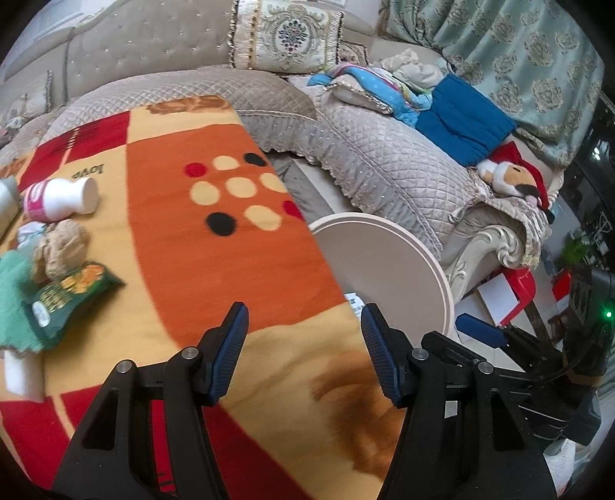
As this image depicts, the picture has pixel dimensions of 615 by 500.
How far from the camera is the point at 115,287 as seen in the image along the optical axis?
148 millimetres

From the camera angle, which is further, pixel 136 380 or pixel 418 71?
pixel 418 71

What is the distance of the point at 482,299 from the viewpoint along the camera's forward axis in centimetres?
67.5

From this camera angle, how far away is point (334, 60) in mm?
1152

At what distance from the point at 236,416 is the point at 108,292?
14.0cm

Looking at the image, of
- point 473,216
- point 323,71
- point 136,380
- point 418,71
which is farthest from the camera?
point 323,71

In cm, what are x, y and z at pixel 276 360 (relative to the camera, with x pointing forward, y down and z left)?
(15.0, 7.5, 1.9)

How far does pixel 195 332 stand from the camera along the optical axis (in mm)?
149

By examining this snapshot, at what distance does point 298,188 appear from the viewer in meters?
1.061

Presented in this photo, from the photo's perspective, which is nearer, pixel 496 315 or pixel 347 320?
pixel 347 320

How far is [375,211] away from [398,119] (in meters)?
0.458

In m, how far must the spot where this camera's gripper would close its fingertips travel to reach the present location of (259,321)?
0.051

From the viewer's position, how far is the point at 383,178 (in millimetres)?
770

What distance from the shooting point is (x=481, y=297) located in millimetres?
686

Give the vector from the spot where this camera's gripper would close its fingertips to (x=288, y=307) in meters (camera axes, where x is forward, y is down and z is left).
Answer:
(0.048, 0.008, 0.012)

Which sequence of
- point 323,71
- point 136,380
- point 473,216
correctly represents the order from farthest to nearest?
point 323,71 > point 473,216 > point 136,380

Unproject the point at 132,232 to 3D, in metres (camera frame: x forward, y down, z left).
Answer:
(0.181, -0.017, 0.163)

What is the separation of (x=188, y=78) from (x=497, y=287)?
5.356ft

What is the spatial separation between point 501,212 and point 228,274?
640mm

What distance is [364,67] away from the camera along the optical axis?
2.796 ft

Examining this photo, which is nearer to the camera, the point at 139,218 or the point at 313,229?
the point at 139,218

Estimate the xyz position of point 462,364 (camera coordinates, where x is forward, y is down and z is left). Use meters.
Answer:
(0.119, 0.075, -0.105)

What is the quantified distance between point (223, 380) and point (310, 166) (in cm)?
119.7

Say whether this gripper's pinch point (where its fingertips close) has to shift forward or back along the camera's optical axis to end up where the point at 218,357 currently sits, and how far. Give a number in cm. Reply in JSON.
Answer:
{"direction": "back", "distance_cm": 5.4}

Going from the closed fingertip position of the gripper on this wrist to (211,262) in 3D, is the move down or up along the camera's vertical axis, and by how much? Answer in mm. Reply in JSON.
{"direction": "up", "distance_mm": 25}

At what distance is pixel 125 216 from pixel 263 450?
0.238 meters

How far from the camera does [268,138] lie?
3.398ft
